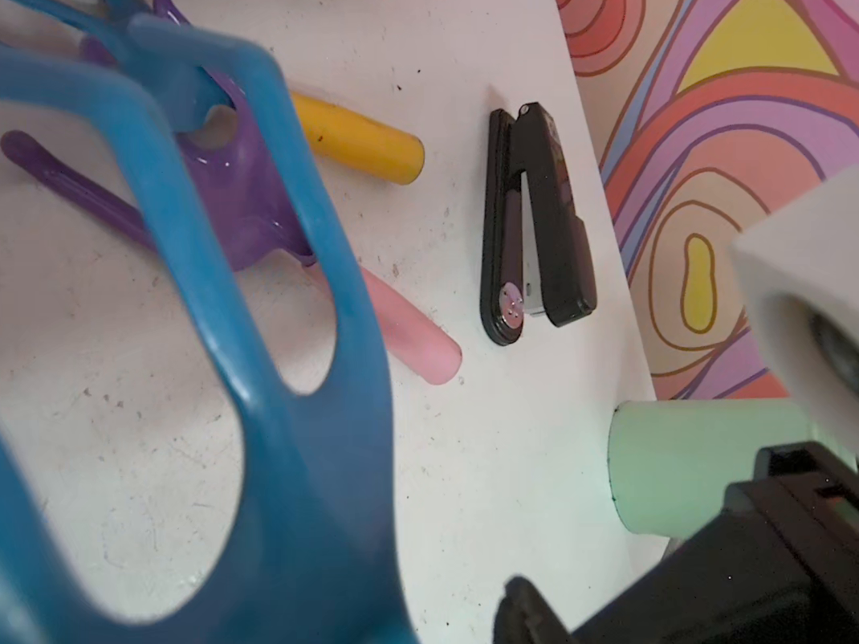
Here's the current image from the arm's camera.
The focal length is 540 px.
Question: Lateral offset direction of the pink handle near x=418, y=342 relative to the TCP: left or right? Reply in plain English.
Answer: Aligning the TCP with the pink handle near x=418, y=342 requires a shift to the right.

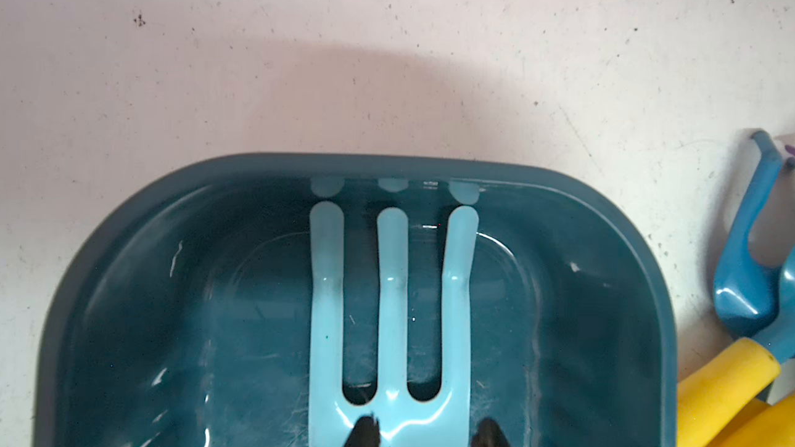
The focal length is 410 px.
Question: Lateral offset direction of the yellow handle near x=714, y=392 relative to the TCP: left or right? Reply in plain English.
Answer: Aligning the TCP with the yellow handle near x=714, y=392 requires a shift to the right.

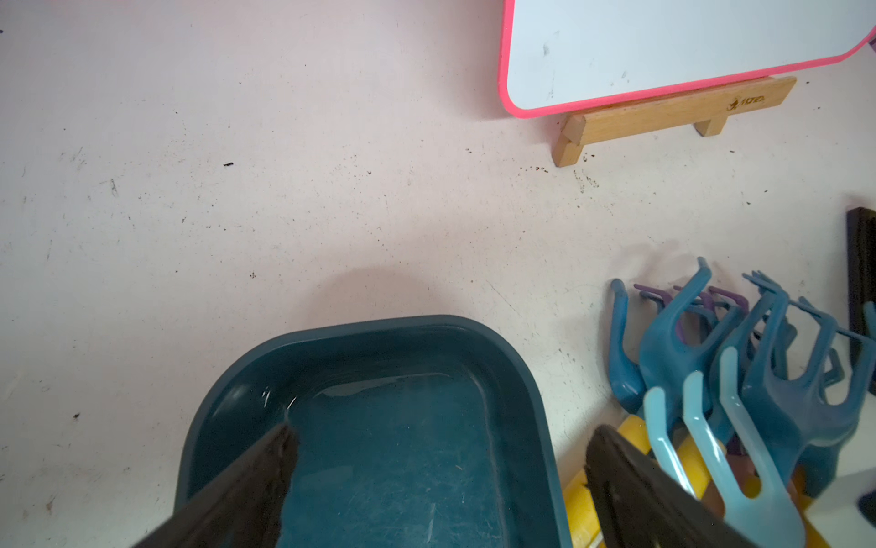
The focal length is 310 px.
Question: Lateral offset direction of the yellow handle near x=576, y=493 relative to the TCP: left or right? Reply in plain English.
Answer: Aligning the TCP with the yellow handle near x=576, y=493 requires a shift to the right.

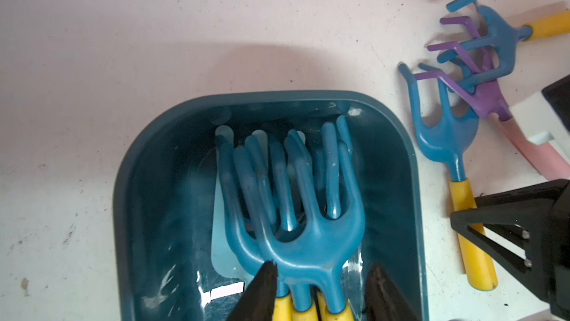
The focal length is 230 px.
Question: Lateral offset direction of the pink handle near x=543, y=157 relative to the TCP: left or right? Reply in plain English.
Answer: Aligning the TCP with the pink handle near x=543, y=157 requires a shift to the right.

